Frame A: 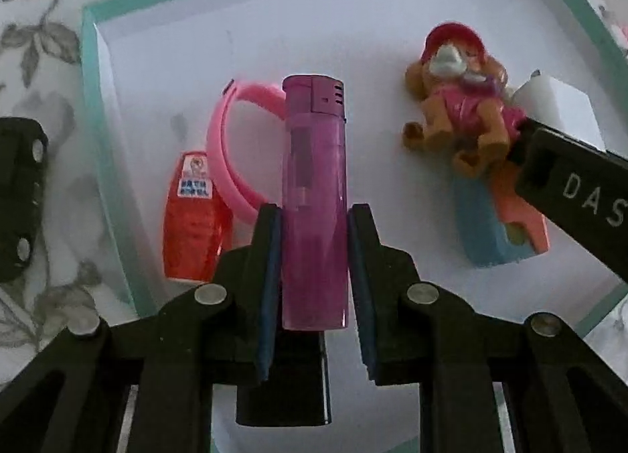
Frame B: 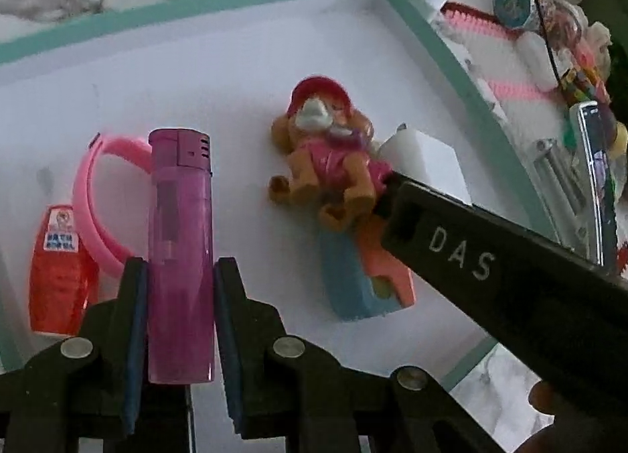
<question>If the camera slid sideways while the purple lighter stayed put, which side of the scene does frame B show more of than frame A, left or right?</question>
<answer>Right.</answer>
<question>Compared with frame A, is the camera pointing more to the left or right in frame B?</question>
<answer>Right.</answer>
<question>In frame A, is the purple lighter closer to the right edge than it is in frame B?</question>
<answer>Yes.</answer>
